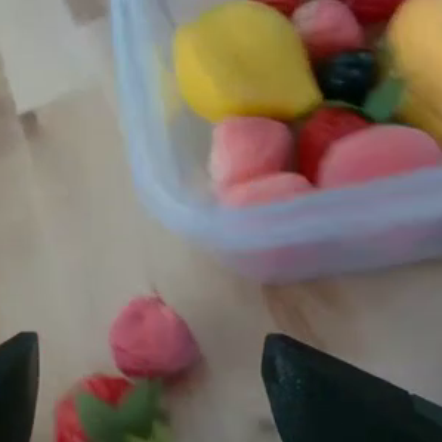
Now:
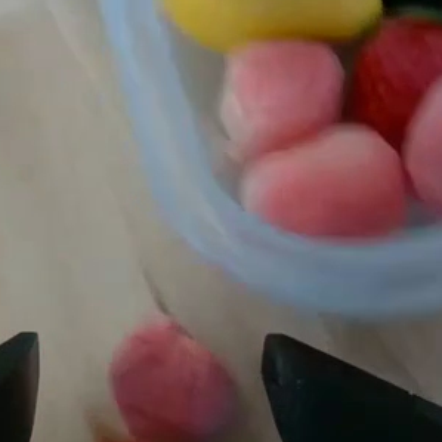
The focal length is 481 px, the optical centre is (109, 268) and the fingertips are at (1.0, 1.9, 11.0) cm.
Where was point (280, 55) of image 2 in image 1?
[246, 123]
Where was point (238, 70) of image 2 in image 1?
[221, 133]
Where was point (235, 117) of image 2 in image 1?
[215, 164]
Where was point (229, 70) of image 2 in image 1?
[216, 134]
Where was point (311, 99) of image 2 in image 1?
[264, 153]
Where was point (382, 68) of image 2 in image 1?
[311, 137]
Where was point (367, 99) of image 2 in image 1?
[302, 158]
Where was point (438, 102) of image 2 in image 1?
[335, 155]
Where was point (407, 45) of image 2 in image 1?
[327, 121]
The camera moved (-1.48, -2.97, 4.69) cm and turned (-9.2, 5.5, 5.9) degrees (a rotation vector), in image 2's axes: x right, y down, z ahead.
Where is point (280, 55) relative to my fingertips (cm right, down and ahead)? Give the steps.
Match in image 1: (246, 123)
Lens distortion: small
Without the rotation = (246, 123) rotated by (9.2, -5.5, -5.9) degrees = (184, 26)
Shift in x = 184 - 280 = -96 px
Pixels from centre = 184 - 109 = 75 px
Depth = (focal length · move right - pixels from centre · move ahead) / shift = (481 · (-1.48) - 75 · 4.69) / (-96) = (-711.88 - 351.75) / (-96) = -1063.63 / (-96) = 11.1 cm
Right of the camera = (x - centre x) · depth / focal length = (280 - 109) · 11.1 / 481 = 3.9 cm
Down from the camera = (y - centre y) · depth / focal length = (55 - 268) · 11.1 / 481 = -4.9 cm
Offset = (right, down, depth) - fingertips = (3.9, -4.9, 11.1) - (1.0, 1.9, 11.0) = (2.9, -6.8, 0.1) cm
Would the fingertips close on that exact spot? no
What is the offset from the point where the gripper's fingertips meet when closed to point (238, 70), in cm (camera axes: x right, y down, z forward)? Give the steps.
Match in image 1: (221, 133)
Lens distortion: small
Without the rotation = (221, 133) rotated by (9.2, -5.5, -5.9) degrees = (160, 39)
Shift in x = 160 - 238 = -78 px
Pixels from centre = 160 - 109 = 51 px
Depth = (focal length · move right - pixels from centre · move ahead) / shift = (481 · (-1.48) - 51 · 4.69) / (-78) = (-711.88 - 239.19) / (-78) = -951.07 / (-78) = 12.2 cm
Right of the camera = (x - centre x) · depth / focal length = (238 - 109) · 12.2 / 481 = 3.3 cm
Down from the camera = (y - centre y) · depth / focal length = (70 - 268) · 12.2 / 481 = -5.0 cm
Offset = (right, down, depth) - fingertips = (3.3, -5.0, 12.2) - (1.0, 1.9, 11.0) = (2.3, -6.9, 1.2) cm
Would the fingertips close on that exact spot? no
